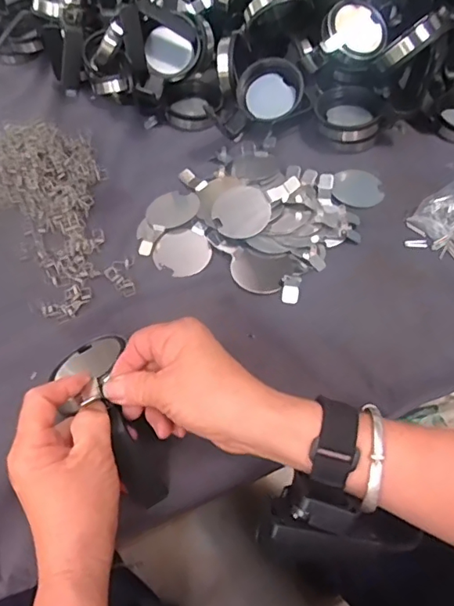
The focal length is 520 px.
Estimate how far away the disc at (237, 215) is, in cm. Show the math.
Endpoints: (211, 212), (272, 212)
Actual size: about 5.8 cm
Apparent size = 272 - 211 = 61 px
Depth = focal length * actual size / apparent size = 520 * 5.8 / 61 = 49.4 cm
